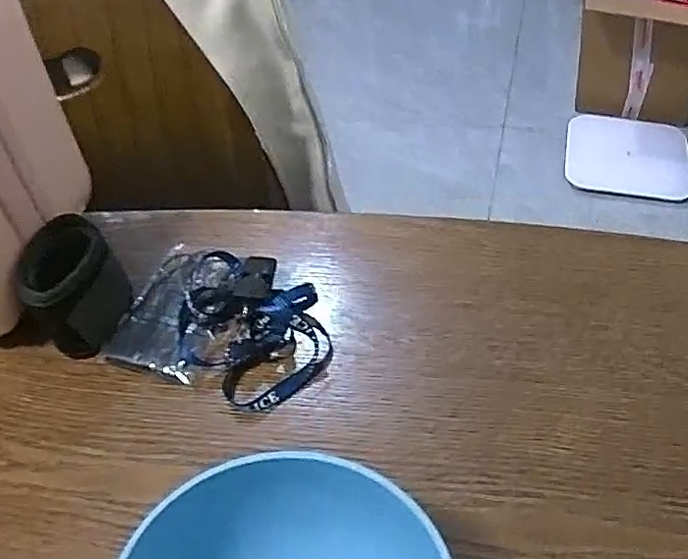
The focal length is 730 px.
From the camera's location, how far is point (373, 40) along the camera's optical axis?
2.207m

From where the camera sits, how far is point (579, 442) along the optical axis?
372 mm

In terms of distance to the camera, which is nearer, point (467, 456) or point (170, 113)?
point (467, 456)

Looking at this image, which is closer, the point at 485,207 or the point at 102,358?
the point at 102,358

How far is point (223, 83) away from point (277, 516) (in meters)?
0.413

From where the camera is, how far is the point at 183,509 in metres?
0.307

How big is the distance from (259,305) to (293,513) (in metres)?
0.160

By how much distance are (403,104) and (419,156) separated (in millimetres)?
238

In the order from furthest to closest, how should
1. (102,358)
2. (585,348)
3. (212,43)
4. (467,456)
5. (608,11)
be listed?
1. (608,11)
2. (212,43)
3. (102,358)
4. (585,348)
5. (467,456)

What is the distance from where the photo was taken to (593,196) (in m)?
1.598

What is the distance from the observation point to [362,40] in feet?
7.264

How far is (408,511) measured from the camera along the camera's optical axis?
285 mm

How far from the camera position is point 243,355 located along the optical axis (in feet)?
1.426

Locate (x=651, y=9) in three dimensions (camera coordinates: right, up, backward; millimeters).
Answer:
(658, 644, -1477)

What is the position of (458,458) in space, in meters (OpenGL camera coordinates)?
(0.061, -0.095, -0.377)

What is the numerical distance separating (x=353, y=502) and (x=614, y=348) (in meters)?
0.197

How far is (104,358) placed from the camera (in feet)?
1.533

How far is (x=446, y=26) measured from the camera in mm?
2229

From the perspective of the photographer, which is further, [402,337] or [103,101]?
[103,101]

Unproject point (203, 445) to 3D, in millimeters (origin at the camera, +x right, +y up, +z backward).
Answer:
(-82, -93, -409)

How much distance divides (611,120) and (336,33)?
3.078ft

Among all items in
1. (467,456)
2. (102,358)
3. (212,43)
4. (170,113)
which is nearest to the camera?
(467,456)

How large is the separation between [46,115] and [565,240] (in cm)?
36.7
